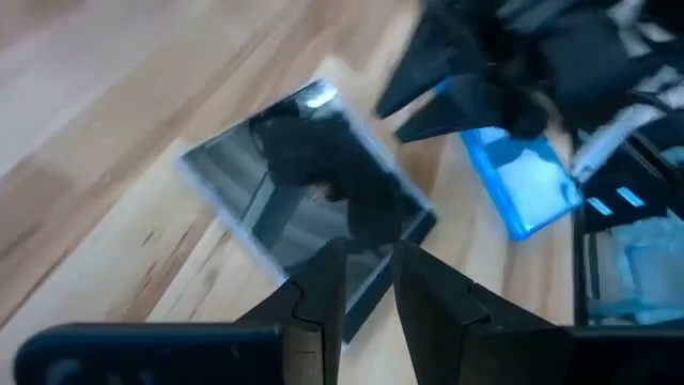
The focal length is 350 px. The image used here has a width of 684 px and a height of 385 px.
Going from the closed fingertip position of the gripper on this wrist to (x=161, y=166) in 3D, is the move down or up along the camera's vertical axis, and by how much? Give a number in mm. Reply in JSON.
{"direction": "up", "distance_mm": 36}

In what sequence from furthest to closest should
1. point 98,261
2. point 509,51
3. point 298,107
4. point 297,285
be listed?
point 298,107, point 509,51, point 98,261, point 297,285

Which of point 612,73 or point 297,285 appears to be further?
point 612,73

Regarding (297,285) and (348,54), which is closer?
(297,285)

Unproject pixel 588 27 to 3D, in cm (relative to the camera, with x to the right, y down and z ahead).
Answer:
(13.9, -9.6, 19.5)

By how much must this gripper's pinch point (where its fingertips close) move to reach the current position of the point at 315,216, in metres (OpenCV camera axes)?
(-0.029, -0.005, 0.122)

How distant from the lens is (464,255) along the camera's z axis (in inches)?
11.24

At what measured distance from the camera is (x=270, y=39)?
273mm

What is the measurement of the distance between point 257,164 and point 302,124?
5.1 centimetres

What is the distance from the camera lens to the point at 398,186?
0.909 feet

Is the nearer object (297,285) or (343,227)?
(297,285)

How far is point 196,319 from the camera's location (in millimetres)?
177

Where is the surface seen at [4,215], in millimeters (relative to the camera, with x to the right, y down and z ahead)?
(-155, 9, 156)

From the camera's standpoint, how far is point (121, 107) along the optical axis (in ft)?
0.65

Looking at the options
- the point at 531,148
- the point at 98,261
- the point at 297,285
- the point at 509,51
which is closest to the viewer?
the point at 297,285

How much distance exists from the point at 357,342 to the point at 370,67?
0.23 metres

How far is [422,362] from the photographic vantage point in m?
0.08

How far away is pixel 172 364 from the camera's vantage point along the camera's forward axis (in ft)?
0.11

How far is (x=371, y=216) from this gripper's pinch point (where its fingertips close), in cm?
14.4

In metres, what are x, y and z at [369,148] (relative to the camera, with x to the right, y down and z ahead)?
(0.020, -0.038, 0.278)

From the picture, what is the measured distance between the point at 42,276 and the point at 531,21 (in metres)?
0.29

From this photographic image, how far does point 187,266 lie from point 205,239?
0.058 ft

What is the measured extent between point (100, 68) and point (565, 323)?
41.0 centimetres

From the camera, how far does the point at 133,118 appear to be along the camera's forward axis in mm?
199

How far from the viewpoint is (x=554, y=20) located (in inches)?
7.89

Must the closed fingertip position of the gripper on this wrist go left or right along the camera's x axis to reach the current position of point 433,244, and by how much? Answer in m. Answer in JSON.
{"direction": "right", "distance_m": 0.060}

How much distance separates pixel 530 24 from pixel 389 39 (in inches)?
6.71
